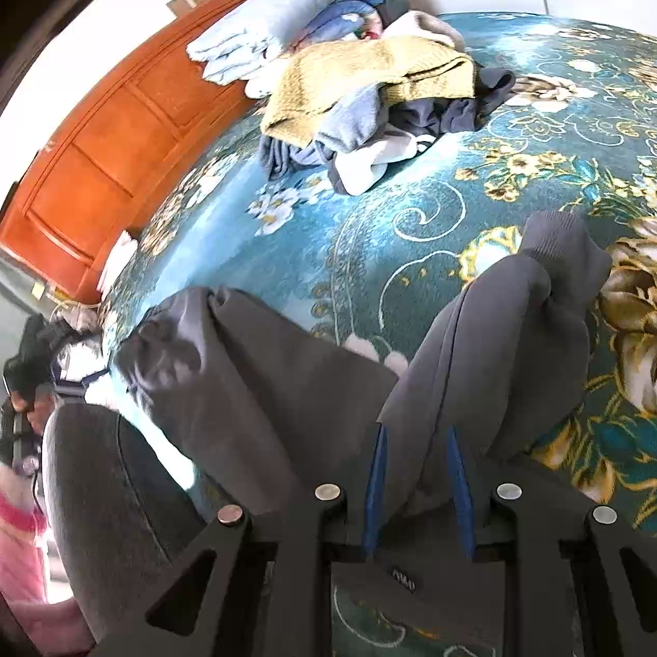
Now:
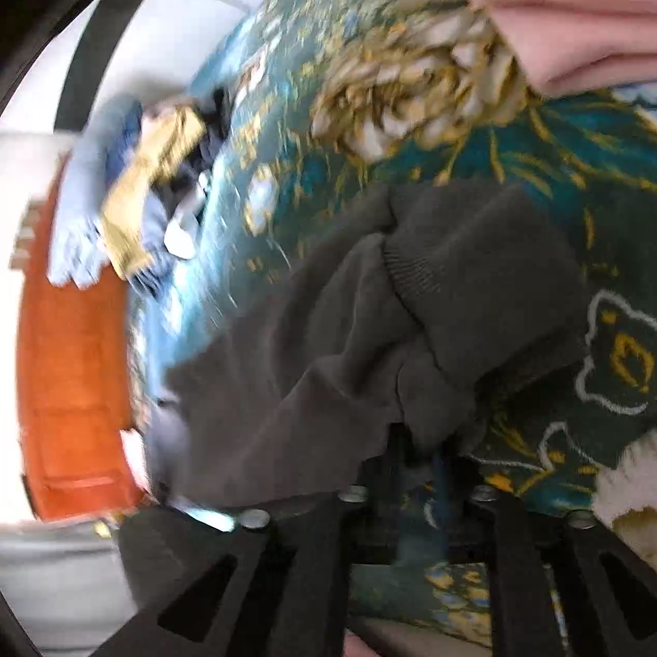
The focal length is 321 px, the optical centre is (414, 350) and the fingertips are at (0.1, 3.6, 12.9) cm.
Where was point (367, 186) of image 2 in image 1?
[609, 421]
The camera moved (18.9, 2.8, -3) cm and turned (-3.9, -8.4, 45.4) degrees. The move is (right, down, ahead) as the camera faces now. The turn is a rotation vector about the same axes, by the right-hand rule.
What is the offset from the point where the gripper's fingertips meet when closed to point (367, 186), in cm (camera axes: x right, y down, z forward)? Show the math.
Same point in image 1: (609, 421)
Lens distortion: too large to triangulate
Depth by eye ≈ 20.1 cm
Right of the camera ≈ -3.3 cm
Down from the camera ≈ -11.4 cm
Offset = (right, down, depth) - fingertips = (-3.3, -11.4, 20.1) - (0.1, 3.6, 12.9) = (-3.4, -15.0, 7.2) cm
If I closed now, would that point be between the fingertips? no
